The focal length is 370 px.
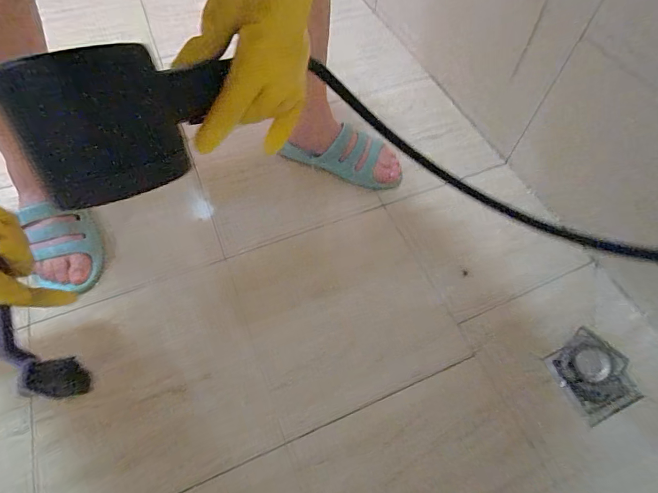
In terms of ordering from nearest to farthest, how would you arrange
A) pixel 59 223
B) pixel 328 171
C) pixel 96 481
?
1. pixel 96 481
2. pixel 59 223
3. pixel 328 171

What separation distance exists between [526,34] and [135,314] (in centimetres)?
82.6

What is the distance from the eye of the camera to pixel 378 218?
698mm

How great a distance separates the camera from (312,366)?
25.31 inches

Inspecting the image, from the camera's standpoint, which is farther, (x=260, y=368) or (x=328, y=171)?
(x=328, y=171)

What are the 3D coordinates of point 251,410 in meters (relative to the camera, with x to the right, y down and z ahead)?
(-0.124, 0.263, 0.599)

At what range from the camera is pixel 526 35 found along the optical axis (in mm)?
657

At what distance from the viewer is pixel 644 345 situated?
1.990 feet

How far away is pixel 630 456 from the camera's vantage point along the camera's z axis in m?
0.489

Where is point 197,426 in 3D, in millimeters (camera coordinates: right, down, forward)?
(-199, 272, 566)

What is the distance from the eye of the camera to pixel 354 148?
711mm

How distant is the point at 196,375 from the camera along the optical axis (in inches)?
24.00

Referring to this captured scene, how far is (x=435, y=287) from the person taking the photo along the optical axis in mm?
635

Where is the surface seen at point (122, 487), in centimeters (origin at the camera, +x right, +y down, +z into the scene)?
(-26.5, 31.0, 48.3)

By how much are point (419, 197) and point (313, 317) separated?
0.973 ft

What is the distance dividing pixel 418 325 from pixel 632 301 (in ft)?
1.144

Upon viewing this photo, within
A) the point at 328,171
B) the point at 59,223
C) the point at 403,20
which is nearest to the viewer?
the point at 59,223

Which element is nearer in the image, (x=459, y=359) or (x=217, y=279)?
(x=459, y=359)

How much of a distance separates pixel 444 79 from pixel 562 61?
0.974 feet

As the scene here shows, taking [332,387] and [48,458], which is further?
[332,387]

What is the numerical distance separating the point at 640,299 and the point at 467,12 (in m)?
0.640

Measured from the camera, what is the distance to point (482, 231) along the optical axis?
0.674 meters

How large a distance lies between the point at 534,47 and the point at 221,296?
0.704 meters
